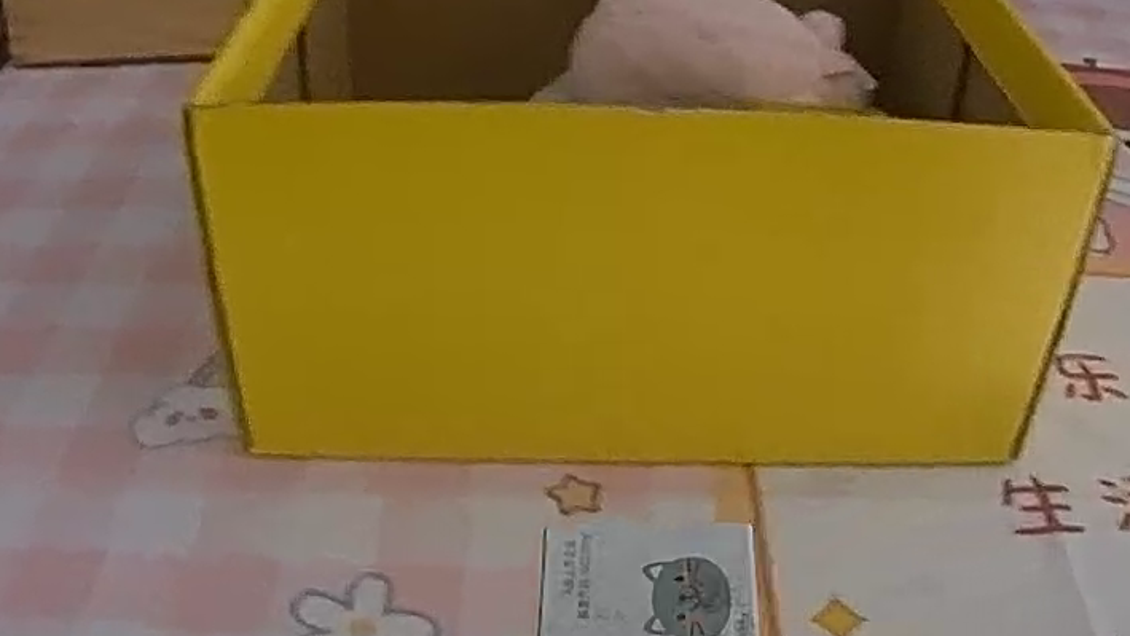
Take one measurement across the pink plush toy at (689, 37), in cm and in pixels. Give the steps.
Actual size ≈ 9.9 cm
Opposite edges: (577, 30), (845, 47)
Size in pixels = sqrt((845 - 577)^2 + (47 - 30)^2) = 269 px
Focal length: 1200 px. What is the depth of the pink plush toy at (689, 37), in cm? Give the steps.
Distance from the camera = focal length * actual size / size in pixels = 1200 * 9.9 / 269 = 44.2 cm
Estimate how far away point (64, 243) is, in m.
0.429
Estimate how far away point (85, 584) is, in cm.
30.5
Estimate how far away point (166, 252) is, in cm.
42.7
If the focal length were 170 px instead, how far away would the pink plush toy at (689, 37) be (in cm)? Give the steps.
Distance from the camera = focal length * actual size / size in pixels = 170 * 9.9 / 269 = 6.3 cm
